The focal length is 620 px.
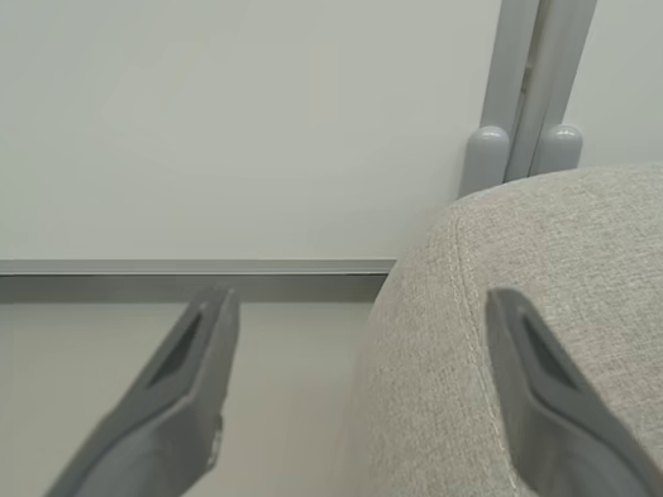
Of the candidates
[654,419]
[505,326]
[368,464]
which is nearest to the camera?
[505,326]

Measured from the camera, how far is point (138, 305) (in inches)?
27.82

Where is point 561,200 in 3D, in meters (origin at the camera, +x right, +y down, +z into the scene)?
(0.106, -0.022, 0.285)

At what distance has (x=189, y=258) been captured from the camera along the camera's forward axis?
2.136ft

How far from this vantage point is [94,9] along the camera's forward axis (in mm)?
494

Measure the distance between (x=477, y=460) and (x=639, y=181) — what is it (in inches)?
6.49

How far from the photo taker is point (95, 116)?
550 millimetres

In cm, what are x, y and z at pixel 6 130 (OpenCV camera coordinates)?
(-29.0, -10.5, 55.5)

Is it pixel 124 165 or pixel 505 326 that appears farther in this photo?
pixel 124 165

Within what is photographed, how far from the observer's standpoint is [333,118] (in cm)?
55.7

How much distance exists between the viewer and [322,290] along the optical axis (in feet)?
2.392

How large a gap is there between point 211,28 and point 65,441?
389 millimetres

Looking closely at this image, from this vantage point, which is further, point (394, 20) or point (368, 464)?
point (394, 20)

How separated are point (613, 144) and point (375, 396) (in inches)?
16.63

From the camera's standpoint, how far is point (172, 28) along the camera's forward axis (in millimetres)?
504

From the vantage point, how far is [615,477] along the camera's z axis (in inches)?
2.76

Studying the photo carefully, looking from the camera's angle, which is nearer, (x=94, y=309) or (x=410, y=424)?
(x=410, y=424)

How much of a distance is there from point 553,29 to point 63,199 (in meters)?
0.472

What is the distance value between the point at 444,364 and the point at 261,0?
364 millimetres

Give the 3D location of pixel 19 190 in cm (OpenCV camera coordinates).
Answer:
(-29.8, -5.5, 59.3)

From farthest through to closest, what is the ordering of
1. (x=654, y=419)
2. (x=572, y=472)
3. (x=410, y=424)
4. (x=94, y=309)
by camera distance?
(x=94, y=309)
(x=410, y=424)
(x=654, y=419)
(x=572, y=472)

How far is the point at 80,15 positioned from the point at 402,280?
36.2 centimetres

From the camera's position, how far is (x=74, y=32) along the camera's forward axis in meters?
0.503
